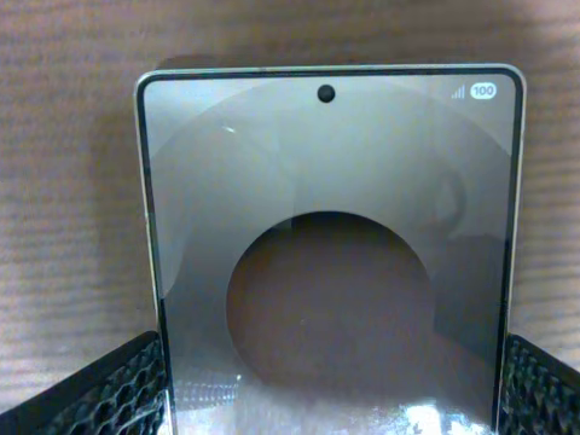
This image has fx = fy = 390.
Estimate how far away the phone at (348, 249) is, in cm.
8.3
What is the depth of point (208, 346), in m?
0.09
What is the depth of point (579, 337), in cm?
10.3
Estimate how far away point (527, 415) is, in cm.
8.4
